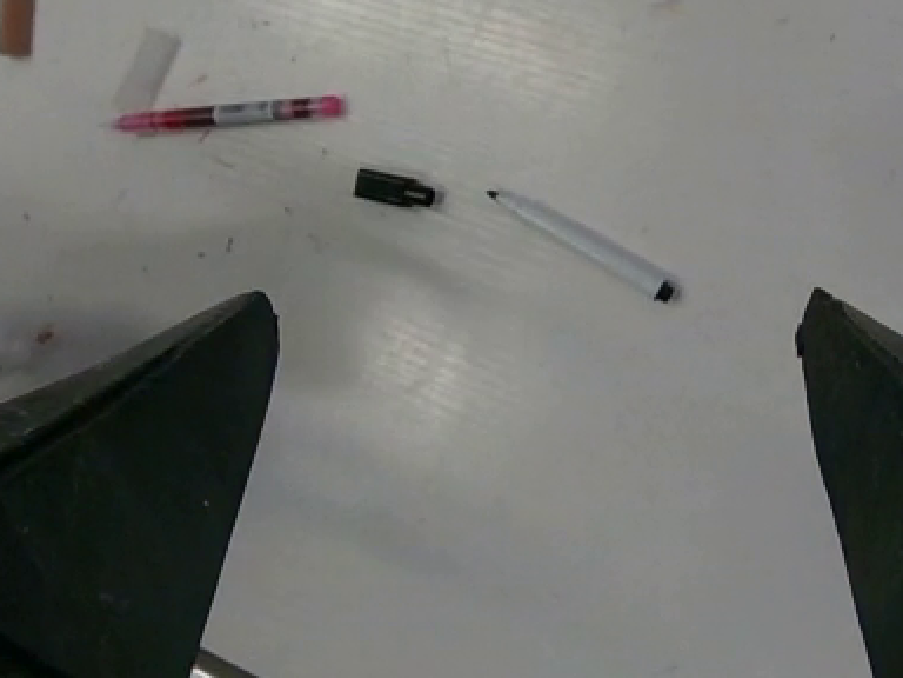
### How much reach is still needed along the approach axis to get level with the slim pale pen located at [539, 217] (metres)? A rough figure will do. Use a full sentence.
In the pointing direction, the distance still to close between the jaws and the slim pale pen located at [539, 217] is 0.16m.

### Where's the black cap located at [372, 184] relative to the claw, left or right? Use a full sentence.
The side of the gripper that the black cap located at [372, 184] is on is the left.

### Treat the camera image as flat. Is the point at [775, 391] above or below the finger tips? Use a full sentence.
In the camera image, the point at [775, 391] is below the finger tips.

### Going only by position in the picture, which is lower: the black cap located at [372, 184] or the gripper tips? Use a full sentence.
In the picture, the gripper tips appear lower than the black cap located at [372, 184].

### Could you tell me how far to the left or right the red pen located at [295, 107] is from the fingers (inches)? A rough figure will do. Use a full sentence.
With respect to the gripper tips, the lateral displacement of the red pen located at [295, 107] is 5in left.

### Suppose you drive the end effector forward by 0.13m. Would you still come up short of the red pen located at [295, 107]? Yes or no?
Yes

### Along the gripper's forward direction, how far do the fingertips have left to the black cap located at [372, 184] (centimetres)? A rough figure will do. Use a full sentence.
In the gripper's forward direction, the gap from the tips to the black cap located at [372, 184] measures 18cm.

